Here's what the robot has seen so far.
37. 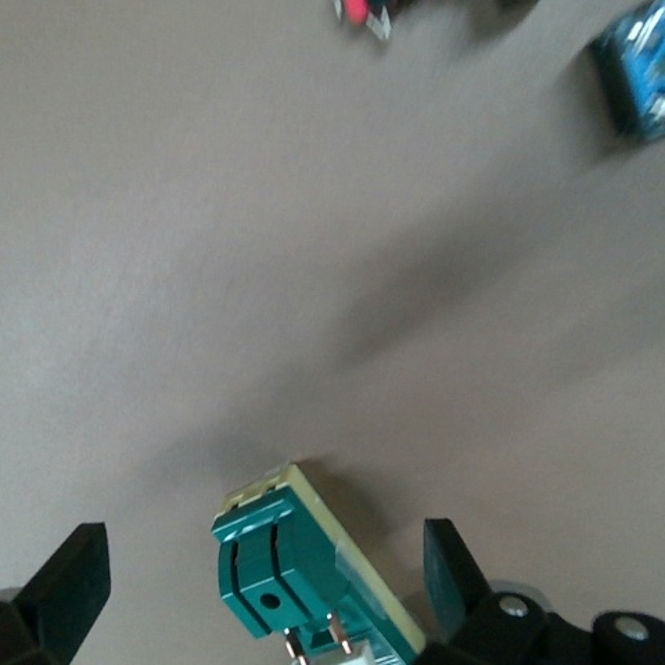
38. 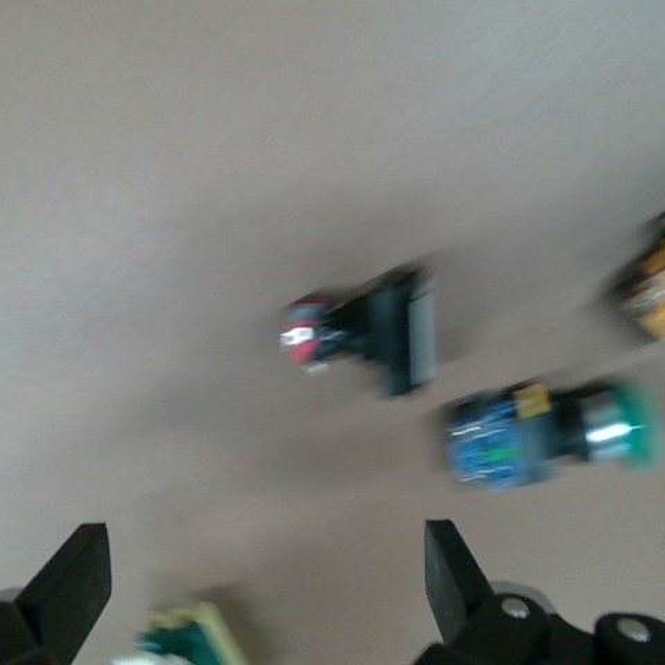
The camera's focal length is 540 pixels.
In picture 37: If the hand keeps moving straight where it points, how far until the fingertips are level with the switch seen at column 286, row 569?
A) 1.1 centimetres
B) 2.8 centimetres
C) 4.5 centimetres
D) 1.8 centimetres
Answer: C
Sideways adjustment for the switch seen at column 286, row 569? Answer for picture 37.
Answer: right: 0.5 centimetres
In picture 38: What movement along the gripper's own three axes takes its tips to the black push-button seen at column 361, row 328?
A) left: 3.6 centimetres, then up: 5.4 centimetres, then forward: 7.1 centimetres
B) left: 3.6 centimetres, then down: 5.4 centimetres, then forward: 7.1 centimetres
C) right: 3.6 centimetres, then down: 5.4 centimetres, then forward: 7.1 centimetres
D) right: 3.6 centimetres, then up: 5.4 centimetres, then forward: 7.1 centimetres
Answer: D
